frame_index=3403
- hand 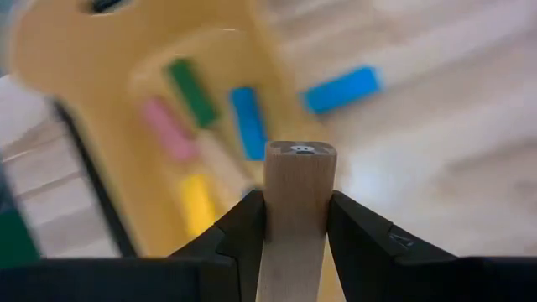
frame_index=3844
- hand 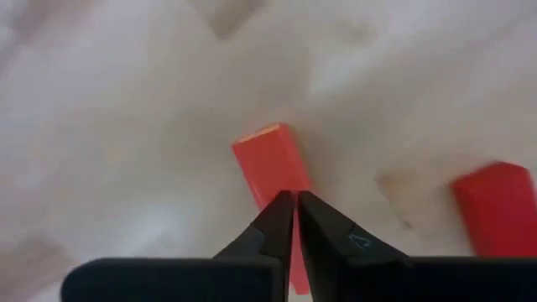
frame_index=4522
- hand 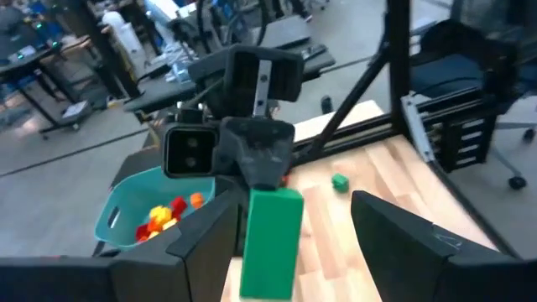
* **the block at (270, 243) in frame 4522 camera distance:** 14.5 cm
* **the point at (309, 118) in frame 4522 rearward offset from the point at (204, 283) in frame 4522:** 227.4 cm
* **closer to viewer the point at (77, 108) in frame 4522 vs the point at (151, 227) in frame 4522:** the point at (151, 227) in frame 4522
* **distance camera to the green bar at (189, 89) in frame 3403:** 28.9 cm
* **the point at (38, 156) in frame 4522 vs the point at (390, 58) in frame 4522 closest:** the point at (390, 58) in frame 4522
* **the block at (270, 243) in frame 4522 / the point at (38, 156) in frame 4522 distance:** 463.0 cm
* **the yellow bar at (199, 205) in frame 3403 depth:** 29.9 cm
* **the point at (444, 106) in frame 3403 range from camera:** 27.5 cm
